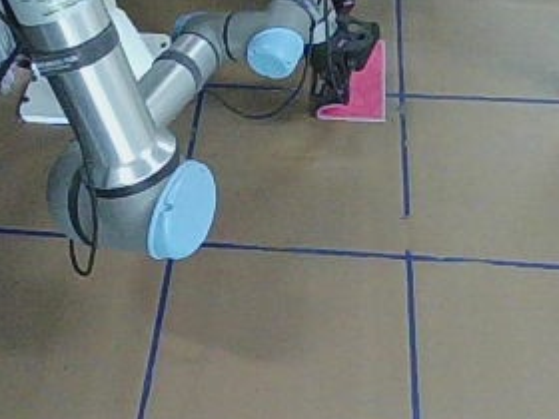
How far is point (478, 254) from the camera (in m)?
1.25
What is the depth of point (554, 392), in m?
1.10
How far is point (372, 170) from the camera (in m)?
1.35
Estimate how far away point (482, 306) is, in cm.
118.7
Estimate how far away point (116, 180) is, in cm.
80.4
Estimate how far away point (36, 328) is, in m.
1.16
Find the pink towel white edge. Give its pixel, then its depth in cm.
(368, 102), 144.6 cm
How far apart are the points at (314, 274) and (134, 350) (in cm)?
31.7
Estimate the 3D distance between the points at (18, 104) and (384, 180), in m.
0.72
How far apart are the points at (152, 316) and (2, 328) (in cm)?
23.5
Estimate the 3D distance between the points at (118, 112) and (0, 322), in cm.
54.2
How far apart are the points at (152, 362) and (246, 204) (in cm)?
34.1
